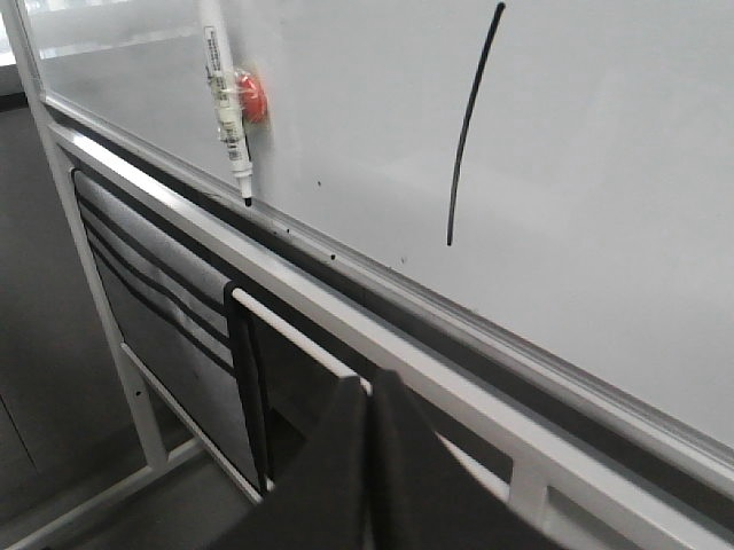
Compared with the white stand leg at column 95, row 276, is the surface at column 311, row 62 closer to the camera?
Yep.

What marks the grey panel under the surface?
It has dark stripes running along it.

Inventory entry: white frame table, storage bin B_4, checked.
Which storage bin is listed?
The storage bin listed is B_4.

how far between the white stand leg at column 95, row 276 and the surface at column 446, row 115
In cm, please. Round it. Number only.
79

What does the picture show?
A tilted view of a pale surface on a white frame, with a thin black stick-like object, a slim white pen-like object and a small red item on it, and a dark gripper at the bottom edge.

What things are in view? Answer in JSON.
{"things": ["pale surface", "white frame", "slim white pen-like object", "small red item", "thin black stick-like object", "grey panel with dark stripes", "dark gripper", "grey floor"]}

